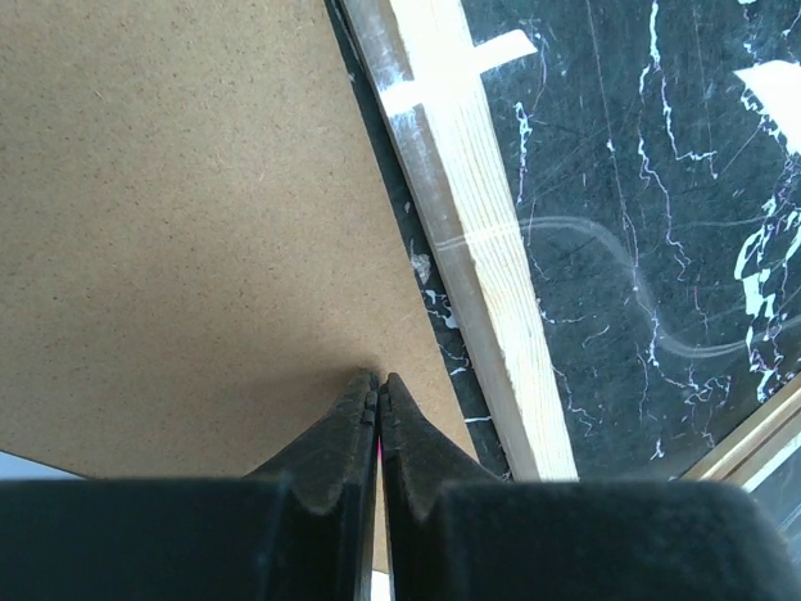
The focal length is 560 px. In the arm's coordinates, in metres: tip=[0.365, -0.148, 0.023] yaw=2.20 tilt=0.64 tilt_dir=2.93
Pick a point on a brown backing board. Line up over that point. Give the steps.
Brown backing board: pixel (132, 276)
Going straight down, the gripper lands at: (375, 378)
Offset right in the image: about -0.054 m
Offset up in the image: about 0.042 m
Image right, in the arm's axes = (cos(yaw), sin(yaw)) = (cos(2.20), sin(2.20)) = (-0.589, 0.808)
Image up, in the arm's axes = (-sin(yaw), cos(yaw)) = (-0.808, -0.589)
Move = offset right * image right + offset up * image up = -0.054 * (-0.589, 0.808) + 0.042 * (-0.808, -0.589) = (-0.002, -0.068) m
Target = tip + move = (0.365, -0.148) + (-0.002, -0.068) = (0.363, -0.216) m
Distance to move = sqrt((-0.002)^2 + (-0.068)^2) = 0.068 m
Lined up before the move (within 0.02 m)? 0.068 >= 0.02, so no
